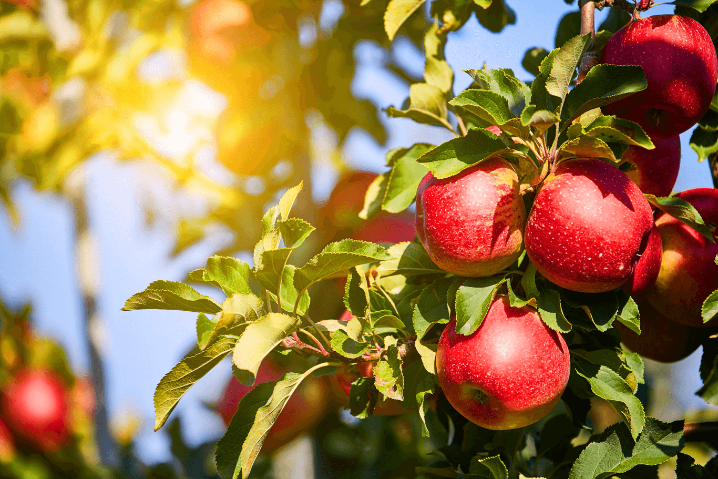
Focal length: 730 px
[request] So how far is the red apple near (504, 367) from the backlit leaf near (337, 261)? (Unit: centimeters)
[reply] Estimated: 12 centimeters.
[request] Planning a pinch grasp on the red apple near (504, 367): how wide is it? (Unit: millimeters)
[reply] It's about 78 millimeters across.
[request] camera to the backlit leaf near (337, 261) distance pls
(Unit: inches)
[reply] Depth: 17 inches.
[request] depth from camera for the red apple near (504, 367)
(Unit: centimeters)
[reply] Around 43 centimeters.
